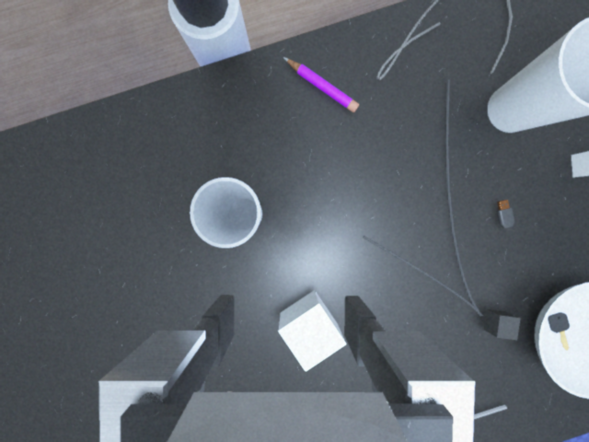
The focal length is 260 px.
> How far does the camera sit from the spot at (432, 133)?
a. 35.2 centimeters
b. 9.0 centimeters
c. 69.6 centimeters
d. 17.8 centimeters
a
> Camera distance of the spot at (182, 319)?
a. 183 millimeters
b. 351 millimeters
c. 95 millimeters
b
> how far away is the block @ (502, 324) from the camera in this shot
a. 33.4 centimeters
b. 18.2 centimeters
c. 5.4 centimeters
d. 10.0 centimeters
a
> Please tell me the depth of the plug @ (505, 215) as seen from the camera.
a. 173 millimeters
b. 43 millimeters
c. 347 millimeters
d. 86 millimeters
c
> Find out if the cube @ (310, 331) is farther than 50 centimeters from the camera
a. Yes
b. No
b
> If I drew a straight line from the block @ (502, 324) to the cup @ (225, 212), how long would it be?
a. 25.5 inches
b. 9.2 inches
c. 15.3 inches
c
